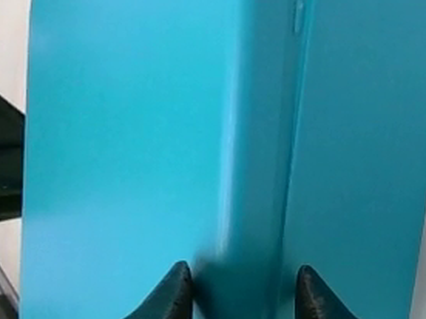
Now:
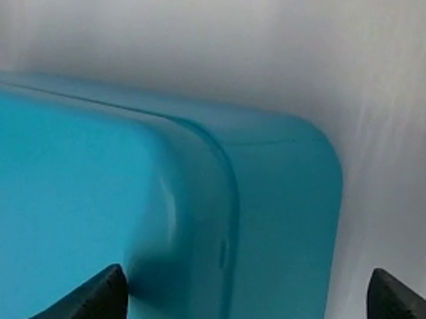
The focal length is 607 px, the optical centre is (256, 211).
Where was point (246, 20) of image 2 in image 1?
out of view
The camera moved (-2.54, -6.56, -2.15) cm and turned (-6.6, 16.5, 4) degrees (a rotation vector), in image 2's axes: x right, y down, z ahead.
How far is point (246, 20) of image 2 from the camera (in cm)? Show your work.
Match in image 1: out of view, so can't triangulate
Depth ≈ 20.0 cm
